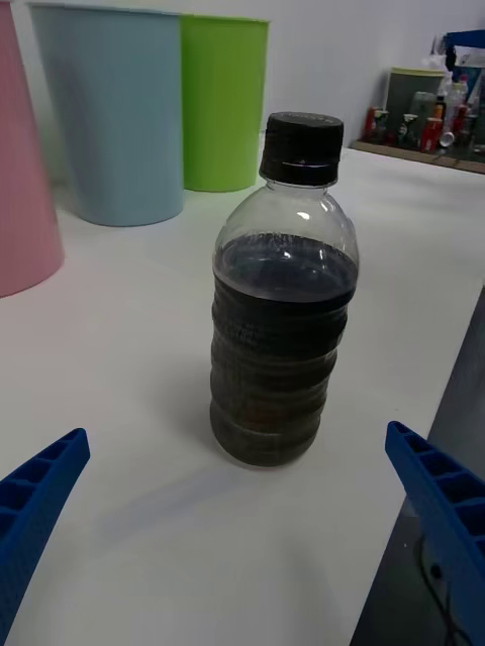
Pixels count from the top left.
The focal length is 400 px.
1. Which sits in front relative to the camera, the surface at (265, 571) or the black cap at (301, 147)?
The black cap at (301, 147).
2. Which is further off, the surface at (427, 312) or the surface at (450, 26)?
The surface at (450, 26).
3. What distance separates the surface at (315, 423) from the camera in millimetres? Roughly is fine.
229 millimetres.
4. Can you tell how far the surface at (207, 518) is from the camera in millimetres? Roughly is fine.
210 millimetres.
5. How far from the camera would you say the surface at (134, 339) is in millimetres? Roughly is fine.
326 millimetres.
